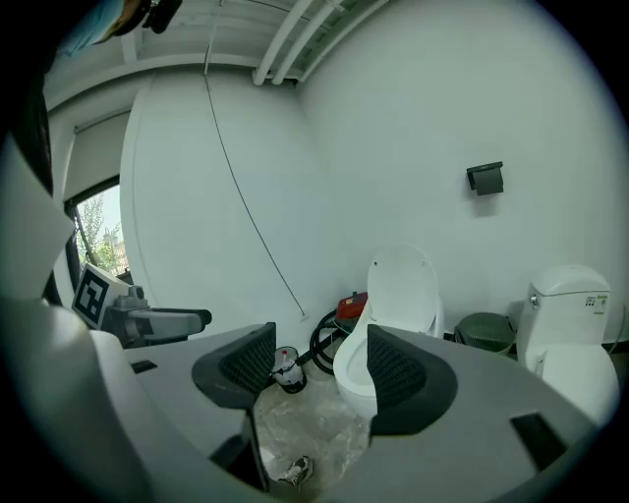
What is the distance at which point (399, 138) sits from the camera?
0.720m

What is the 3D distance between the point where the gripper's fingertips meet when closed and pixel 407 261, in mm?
687

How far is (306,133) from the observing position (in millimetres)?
1238

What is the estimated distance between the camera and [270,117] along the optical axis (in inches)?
40.24

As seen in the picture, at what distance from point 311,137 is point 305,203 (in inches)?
30.39

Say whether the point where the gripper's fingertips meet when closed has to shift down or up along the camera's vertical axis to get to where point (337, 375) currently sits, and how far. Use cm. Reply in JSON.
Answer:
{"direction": "down", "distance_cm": 44.6}

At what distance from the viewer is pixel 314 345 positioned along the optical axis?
1064mm

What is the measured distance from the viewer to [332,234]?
1346mm

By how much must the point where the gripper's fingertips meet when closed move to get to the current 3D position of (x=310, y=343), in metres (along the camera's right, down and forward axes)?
(-0.047, 0.656, 0.945)

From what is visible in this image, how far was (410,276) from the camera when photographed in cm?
63.0

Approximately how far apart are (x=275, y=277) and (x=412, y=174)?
111.0 centimetres

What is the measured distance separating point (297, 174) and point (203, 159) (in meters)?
0.712

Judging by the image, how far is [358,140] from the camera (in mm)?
944

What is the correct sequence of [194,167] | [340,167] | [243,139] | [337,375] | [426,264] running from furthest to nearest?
1. [340,167]
2. [243,139]
3. [194,167]
4. [426,264]
5. [337,375]

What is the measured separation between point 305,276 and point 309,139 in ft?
4.267

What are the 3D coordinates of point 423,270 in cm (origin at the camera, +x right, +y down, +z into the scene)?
(47.1, 8.0, 57.5)

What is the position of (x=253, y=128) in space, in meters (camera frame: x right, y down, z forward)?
(-0.513, -1.001, 0.931)

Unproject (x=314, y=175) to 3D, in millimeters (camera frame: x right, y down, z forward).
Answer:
(-18, -705, 1263)

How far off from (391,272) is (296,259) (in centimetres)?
67.2

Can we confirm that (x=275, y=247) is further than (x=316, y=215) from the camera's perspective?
No

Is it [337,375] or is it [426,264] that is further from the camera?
[426,264]

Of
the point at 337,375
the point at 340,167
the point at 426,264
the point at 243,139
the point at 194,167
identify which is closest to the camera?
the point at 337,375

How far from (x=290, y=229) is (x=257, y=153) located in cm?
64.2

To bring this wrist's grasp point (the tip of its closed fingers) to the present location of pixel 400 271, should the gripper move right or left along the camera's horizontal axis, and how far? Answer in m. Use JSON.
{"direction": "right", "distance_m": 0.418}

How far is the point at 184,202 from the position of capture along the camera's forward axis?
682 millimetres

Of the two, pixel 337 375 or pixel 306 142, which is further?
pixel 306 142

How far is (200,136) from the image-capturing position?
71.0 centimetres
